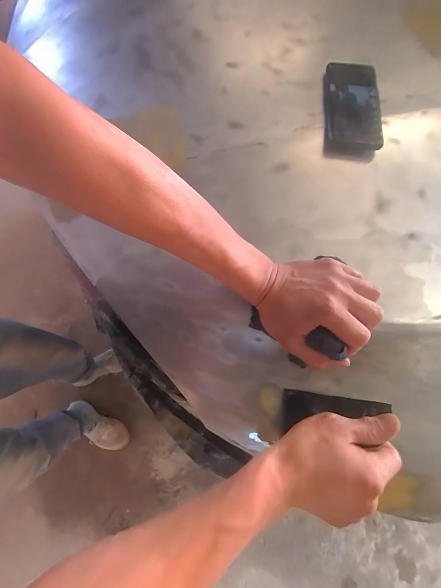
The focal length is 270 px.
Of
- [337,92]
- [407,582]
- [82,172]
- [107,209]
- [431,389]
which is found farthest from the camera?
[407,582]

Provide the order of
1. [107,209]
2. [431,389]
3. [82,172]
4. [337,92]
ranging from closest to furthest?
[82,172], [107,209], [431,389], [337,92]

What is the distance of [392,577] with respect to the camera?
1.045 metres

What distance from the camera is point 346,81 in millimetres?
431

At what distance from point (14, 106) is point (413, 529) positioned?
1785mm

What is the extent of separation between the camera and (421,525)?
116.5cm

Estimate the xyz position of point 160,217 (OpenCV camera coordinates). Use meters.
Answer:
(-0.049, -0.063, 0.222)

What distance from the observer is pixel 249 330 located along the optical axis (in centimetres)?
34.2

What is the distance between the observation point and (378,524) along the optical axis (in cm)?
111.8

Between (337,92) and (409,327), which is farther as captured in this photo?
(337,92)

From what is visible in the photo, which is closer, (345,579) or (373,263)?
(373,263)

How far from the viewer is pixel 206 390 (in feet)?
1.147

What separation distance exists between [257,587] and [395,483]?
1150mm

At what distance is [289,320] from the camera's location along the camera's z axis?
0.286m

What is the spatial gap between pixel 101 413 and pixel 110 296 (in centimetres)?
107.6

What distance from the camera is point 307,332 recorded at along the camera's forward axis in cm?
27.8

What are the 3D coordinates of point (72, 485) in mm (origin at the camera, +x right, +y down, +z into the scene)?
(-606, 784, 1106)

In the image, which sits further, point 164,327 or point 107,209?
point 164,327

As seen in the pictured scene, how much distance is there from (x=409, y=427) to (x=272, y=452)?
18.1 cm

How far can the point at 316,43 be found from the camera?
1.564ft

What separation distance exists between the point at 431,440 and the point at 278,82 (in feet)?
1.823

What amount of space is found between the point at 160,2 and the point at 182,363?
25.56 inches

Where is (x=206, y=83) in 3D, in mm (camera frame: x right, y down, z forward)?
(-22, -341, 437)
